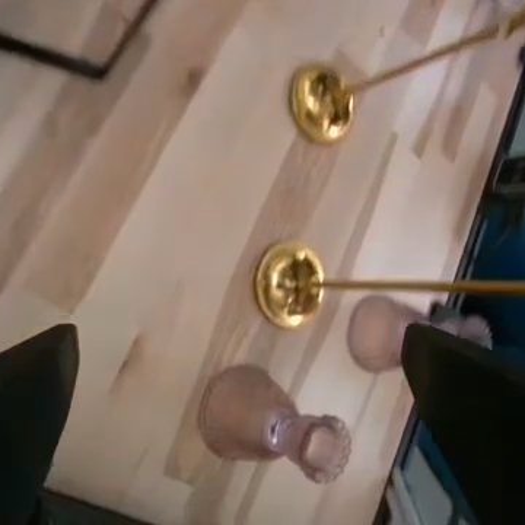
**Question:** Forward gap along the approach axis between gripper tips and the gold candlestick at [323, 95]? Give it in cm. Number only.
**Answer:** 32.3

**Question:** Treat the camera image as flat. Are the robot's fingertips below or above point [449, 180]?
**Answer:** below

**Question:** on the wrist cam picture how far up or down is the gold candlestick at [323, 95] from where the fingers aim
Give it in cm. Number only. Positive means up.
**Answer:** 5.6

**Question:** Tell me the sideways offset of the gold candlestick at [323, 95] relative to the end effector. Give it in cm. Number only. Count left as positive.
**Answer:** -9.0

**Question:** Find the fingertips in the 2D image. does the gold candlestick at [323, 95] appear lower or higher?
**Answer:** higher

